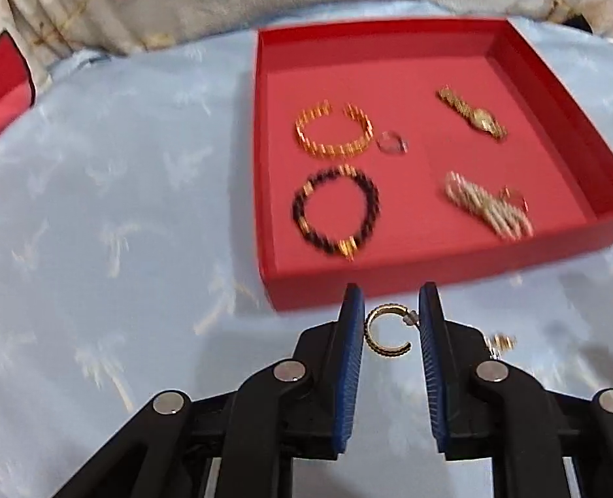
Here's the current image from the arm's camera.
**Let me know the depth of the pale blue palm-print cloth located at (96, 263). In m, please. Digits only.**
0.261

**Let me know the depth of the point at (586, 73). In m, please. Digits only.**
0.329

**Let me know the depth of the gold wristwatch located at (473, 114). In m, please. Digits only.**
0.298

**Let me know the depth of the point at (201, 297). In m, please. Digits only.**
0.241

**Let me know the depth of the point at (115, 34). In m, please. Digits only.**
0.428

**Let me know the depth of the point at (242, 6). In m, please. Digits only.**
0.416

